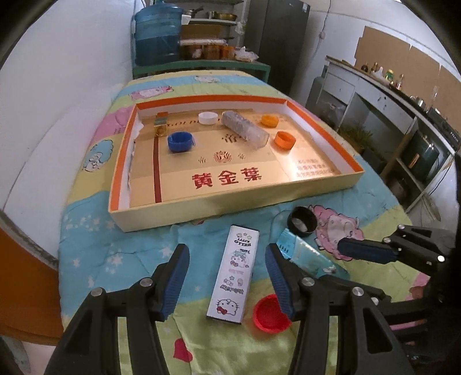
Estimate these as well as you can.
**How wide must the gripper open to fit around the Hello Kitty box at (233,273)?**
1.0 inches

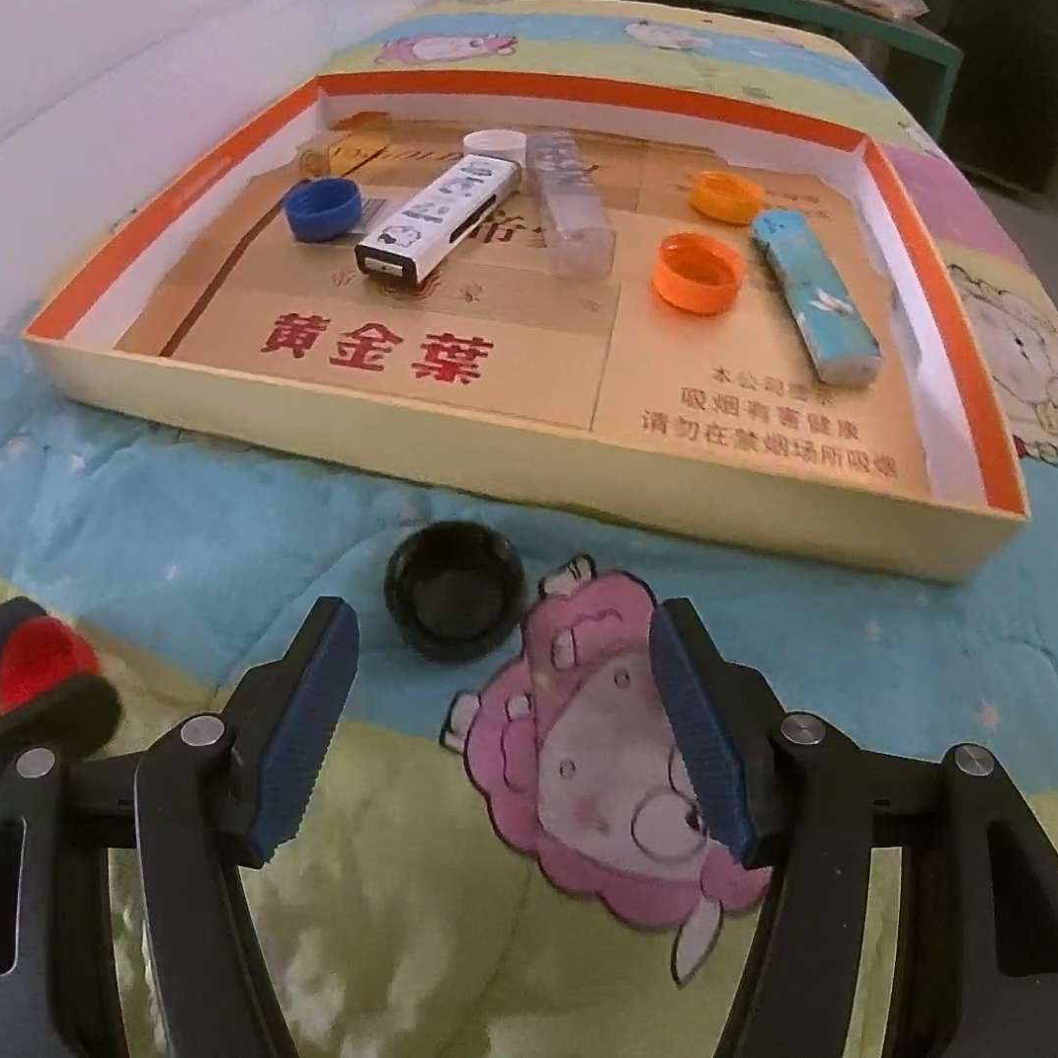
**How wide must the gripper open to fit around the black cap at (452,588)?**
1.2 inches

